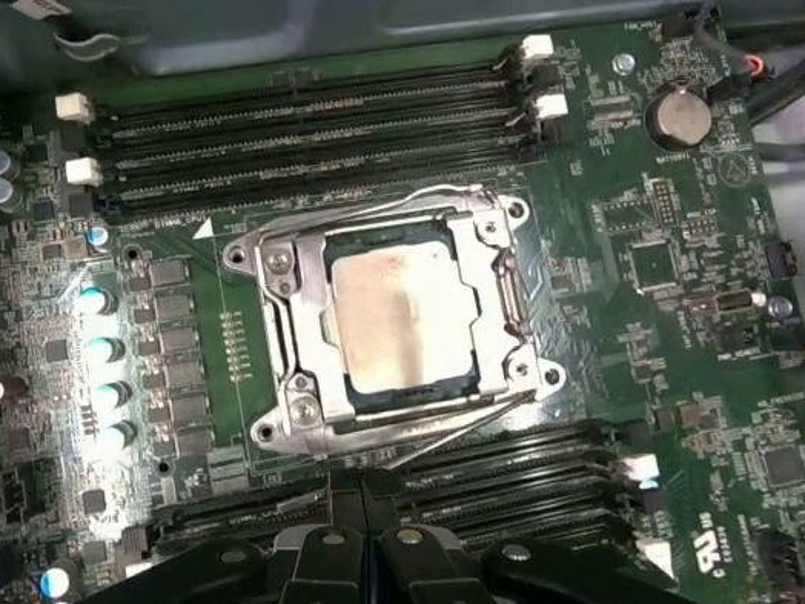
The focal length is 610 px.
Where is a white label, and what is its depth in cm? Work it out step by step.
Pixel: (37, 6)
Edges: (16, 1), (68, 14)
Size in the image = sqrt((68 - 16)^2 + (14 - 1)^2) = 54 px
True size: about 1.3 cm
Depth = focal length * true size / size in the image = 610 * 1.3 / 54 = 14.7 cm
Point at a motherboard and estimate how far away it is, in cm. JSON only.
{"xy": [132, 306], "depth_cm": 18.9}
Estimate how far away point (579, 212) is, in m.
0.208
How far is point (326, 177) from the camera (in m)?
0.199
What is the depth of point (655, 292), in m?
0.207
